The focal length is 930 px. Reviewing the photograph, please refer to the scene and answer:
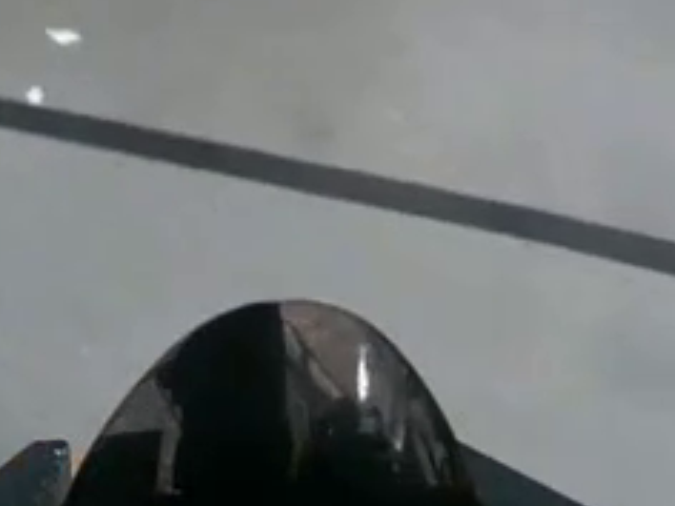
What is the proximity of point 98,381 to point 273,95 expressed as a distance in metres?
0.674

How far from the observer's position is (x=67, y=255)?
140.1 centimetres

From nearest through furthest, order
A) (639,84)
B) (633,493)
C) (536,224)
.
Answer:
1. (633,493)
2. (536,224)
3. (639,84)

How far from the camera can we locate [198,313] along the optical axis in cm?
138.0

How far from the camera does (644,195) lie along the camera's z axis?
5.615ft

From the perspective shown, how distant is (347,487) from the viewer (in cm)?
8.2

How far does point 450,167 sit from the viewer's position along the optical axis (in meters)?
1.670

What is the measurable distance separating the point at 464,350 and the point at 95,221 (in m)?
0.605

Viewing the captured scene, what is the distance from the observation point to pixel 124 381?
1.281 meters

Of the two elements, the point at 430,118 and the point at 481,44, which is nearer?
the point at 430,118

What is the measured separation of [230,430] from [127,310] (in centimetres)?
131.6

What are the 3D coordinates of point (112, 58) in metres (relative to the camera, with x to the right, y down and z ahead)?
(-0.419, -0.361, 1.699)

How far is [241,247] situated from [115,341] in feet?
0.877

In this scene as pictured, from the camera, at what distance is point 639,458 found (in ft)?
4.499

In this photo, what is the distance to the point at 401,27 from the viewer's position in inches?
74.92

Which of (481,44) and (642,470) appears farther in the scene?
(481,44)

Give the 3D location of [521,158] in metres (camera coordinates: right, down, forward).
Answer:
(0.308, -0.161, 1.717)

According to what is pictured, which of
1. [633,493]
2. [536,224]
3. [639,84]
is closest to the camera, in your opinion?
[633,493]

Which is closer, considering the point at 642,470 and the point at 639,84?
the point at 642,470

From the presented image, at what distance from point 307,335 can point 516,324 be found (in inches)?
56.05

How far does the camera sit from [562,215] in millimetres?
1646

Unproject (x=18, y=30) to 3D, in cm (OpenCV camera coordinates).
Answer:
(-60.6, -42.5, 171.0)

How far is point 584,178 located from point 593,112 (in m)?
0.178
